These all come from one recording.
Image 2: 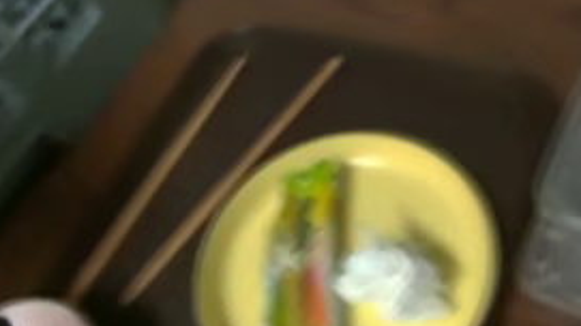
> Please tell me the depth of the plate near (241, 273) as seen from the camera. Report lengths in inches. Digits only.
18.3
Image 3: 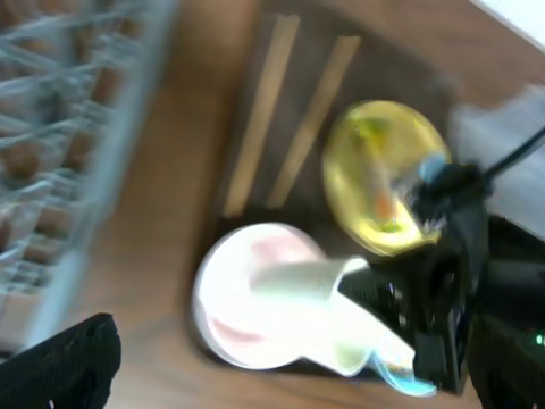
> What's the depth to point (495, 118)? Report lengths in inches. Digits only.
21.4
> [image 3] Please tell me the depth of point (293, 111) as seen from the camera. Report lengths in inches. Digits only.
15.8
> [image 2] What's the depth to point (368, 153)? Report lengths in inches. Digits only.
19.1
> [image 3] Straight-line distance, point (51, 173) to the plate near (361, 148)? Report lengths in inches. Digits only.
12.1
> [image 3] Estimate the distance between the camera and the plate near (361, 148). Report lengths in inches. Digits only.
16.7
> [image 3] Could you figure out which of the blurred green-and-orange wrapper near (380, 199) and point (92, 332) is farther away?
blurred green-and-orange wrapper near (380, 199)
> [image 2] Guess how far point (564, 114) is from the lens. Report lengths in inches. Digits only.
17.9
